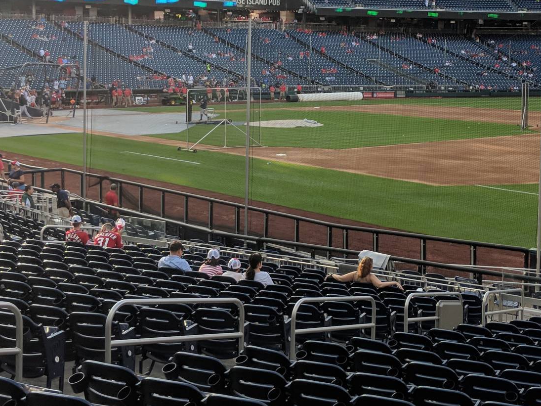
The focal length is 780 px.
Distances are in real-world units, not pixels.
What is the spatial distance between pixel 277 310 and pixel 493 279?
32.9ft

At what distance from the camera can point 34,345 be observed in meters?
7.44

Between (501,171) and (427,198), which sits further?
(501,171)

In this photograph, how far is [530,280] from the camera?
15.5 m

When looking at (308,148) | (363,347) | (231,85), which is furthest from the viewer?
(231,85)

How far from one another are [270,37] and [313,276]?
58.9 m

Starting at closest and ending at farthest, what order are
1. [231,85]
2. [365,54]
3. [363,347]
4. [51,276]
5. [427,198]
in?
[363,347] < [51,276] < [427,198] < [231,85] < [365,54]

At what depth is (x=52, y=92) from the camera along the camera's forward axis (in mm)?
49687

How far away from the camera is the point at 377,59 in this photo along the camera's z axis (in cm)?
7066

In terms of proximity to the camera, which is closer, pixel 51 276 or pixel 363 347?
pixel 363 347

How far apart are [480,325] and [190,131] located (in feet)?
103

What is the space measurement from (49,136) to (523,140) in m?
23.7

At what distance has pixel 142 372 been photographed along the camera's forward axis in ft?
28.6

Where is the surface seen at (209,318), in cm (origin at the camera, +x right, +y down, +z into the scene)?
(-63, 120, 856)

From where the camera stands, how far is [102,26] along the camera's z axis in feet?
206

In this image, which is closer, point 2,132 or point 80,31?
point 2,132

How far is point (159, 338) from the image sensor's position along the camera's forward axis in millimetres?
6519

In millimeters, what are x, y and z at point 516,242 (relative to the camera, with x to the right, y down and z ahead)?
(6448, 1030, 20310)

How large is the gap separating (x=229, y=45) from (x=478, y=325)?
188 ft

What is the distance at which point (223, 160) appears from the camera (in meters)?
33.1

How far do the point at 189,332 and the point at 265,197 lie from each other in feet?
59.7

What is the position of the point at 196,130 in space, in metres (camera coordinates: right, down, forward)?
(-3.83, -3.82, 41.33)

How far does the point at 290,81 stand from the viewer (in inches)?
2505
